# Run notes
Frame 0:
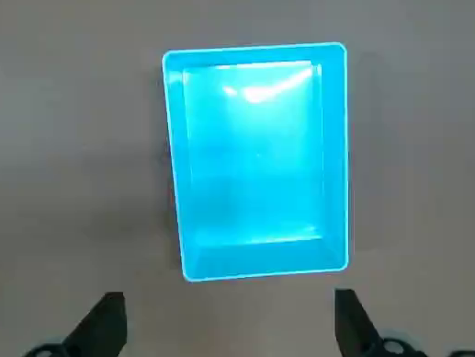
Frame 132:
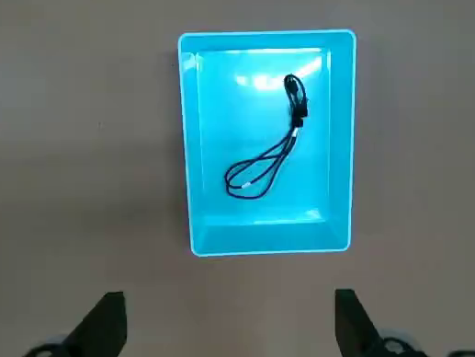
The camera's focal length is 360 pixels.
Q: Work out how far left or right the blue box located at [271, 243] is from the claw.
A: Right 1.4 in
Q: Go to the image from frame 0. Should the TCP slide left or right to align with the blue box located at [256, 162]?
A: Right
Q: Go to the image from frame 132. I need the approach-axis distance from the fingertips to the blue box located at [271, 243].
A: 16.0 in
